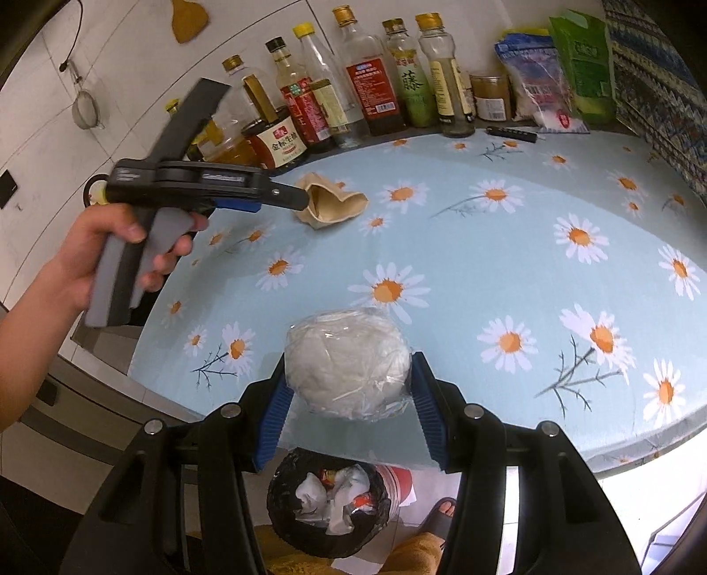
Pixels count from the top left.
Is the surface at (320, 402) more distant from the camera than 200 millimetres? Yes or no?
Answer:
no
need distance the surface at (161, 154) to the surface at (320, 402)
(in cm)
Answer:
21.1 centimetres or so.
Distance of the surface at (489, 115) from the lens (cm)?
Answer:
Its depth is about 33.5 centimetres.
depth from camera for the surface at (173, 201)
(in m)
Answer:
About 0.156 metres from the camera.
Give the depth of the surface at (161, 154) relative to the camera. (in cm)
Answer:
The camera is 15.3 centimetres from the surface at (161, 154).
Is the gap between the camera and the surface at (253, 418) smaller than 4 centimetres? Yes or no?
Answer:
no
